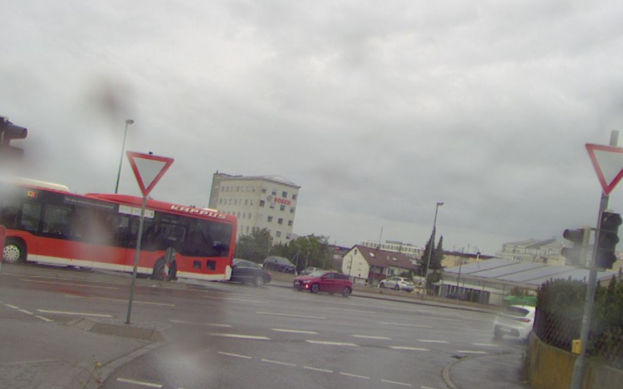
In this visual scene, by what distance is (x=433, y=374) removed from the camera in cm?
1313

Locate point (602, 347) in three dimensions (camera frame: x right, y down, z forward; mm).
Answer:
(4653, 2368, 10302)

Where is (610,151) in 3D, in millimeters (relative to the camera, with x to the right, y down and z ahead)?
(4500, -607, 9946)

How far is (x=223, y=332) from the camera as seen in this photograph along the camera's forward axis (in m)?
13.8

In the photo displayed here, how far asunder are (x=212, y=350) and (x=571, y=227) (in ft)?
19.9

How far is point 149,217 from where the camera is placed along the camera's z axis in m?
26.0

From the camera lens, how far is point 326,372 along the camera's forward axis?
10.6 meters

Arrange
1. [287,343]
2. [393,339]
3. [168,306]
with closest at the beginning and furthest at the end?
[287,343]
[168,306]
[393,339]

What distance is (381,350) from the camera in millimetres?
15953

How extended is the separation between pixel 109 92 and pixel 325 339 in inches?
311

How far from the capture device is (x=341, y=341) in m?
16.1

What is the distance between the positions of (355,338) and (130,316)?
6350 millimetres

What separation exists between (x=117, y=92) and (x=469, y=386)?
26.4ft

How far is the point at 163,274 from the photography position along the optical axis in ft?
80.1

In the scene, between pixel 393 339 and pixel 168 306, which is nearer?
pixel 168 306

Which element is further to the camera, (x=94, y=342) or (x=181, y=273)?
(x=181, y=273)

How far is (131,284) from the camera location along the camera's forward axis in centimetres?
2264

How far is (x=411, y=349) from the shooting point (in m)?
17.3

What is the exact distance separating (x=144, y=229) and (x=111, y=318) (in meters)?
13.2

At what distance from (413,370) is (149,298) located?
29.8 feet

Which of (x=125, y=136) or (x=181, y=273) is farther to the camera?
(x=181, y=273)

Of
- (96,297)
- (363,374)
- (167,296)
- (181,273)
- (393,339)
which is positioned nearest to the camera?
(96,297)

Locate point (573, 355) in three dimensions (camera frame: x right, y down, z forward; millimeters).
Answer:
(4551, 2699, 11167)
